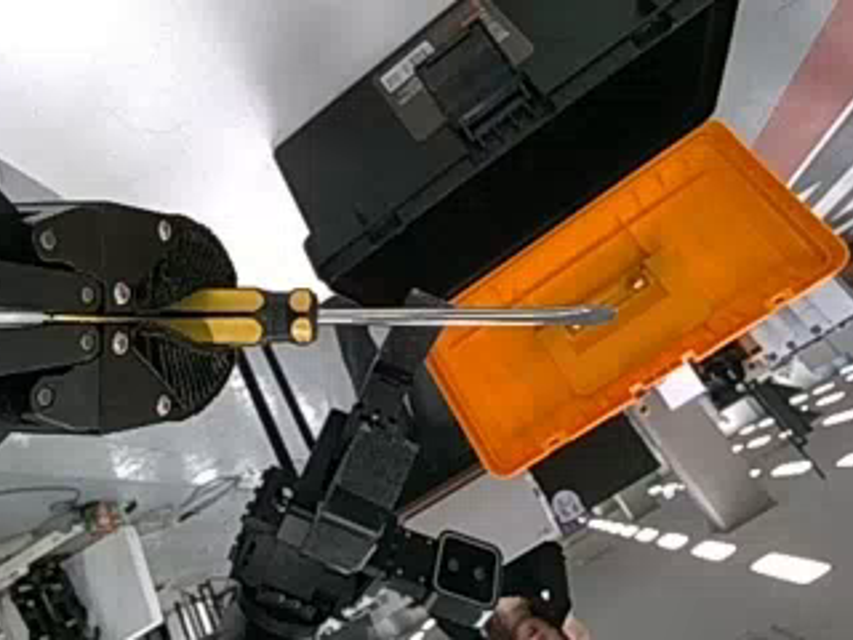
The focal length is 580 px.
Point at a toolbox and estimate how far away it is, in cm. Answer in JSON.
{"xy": [697, 246], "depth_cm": 53.5}
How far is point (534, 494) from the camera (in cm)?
154.8
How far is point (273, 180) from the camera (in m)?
0.534
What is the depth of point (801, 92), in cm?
303.4
